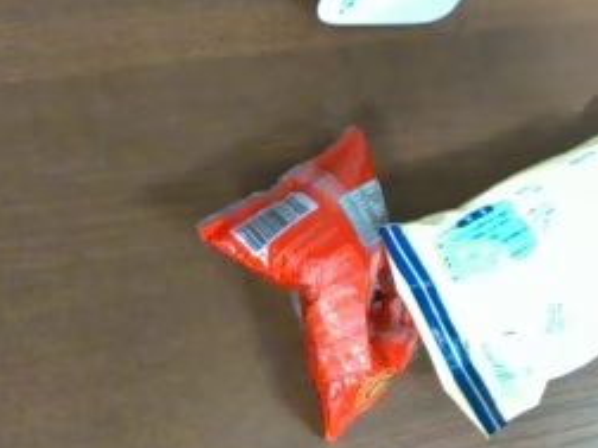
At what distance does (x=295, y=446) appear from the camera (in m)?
0.44

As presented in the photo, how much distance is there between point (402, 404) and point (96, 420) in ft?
0.57

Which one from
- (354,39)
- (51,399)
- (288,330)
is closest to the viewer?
(51,399)

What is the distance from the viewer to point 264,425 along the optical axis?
0.44 m

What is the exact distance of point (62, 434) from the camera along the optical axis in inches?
16.37

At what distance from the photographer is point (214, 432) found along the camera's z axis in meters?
0.43

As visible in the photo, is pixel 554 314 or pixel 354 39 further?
pixel 354 39

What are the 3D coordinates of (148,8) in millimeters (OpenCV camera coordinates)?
(-89, -128, 460)

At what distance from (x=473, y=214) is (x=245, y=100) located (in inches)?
5.95

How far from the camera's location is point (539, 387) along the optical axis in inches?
17.16

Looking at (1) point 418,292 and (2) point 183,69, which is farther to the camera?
(2) point 183,69

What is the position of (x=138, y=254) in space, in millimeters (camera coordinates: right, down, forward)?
(-89, 17, 438)

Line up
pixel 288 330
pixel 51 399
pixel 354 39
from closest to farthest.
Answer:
pixel 51 399 → pixel 288 330 → pixel 354 39

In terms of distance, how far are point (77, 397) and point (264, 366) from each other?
103mm

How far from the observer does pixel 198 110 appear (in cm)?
45.8

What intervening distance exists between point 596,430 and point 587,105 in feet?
0.71

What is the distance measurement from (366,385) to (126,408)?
0.429 feet

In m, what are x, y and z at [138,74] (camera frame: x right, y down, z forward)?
(-0.093, -0.087, 0.454)

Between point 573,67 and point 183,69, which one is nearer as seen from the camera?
point 183,69

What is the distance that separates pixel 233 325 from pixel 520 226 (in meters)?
0.17

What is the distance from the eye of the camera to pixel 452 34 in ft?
1.65

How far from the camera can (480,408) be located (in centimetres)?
42.7

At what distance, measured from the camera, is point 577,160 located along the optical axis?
0.46m
